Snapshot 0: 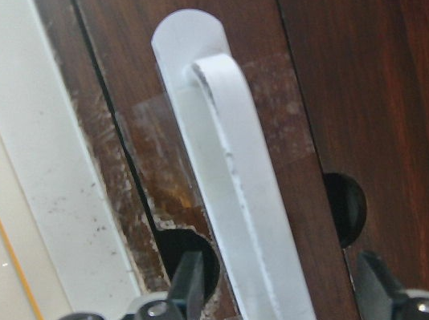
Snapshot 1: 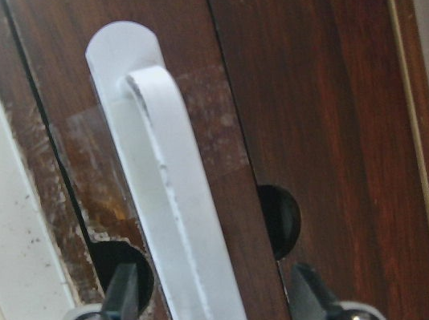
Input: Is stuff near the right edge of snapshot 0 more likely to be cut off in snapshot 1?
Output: no
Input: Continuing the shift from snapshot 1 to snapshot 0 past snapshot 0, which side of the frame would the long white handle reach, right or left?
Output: right
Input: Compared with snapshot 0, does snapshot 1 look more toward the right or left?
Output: right
